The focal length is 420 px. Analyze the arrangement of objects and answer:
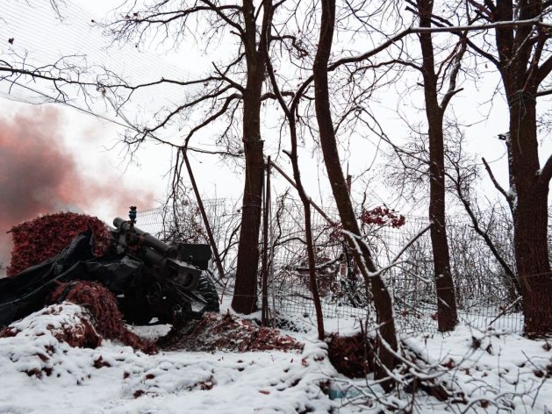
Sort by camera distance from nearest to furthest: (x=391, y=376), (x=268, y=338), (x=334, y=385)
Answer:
(x=391, y=376)
(x=334, y=385)
(x=268, y=338)

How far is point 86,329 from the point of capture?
3998 millimetres

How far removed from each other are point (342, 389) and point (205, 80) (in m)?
7.15

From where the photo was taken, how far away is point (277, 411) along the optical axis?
2554mm

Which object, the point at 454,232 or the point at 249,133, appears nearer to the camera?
the point at 249,133

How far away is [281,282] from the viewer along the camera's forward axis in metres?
8.10

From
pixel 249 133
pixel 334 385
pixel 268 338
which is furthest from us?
pixel 249 133

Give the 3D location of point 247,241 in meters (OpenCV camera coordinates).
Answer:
(-0.53, 0.64, 7.68)

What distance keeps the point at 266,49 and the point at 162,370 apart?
107 inches

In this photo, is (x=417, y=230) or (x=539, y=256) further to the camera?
(x=417, y=230)

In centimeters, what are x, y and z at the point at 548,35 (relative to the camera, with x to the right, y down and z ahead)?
(251, -158, 396)

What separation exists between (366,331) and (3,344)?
271cm

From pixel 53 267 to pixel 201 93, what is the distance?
17.1 feet

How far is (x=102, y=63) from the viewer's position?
303 inches

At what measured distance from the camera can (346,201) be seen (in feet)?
10.2

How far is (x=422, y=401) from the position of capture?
2.82 meters

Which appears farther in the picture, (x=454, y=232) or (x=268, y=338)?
(x=454, y=232)

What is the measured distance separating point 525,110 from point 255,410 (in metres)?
5.16

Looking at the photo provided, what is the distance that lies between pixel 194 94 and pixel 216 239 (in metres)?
3.31

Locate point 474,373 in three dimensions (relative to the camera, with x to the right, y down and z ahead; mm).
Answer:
(1587, 1335, 3406)

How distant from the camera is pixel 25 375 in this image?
289 cm

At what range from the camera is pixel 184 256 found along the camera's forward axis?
20.3 feet

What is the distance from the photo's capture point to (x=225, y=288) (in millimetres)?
6652
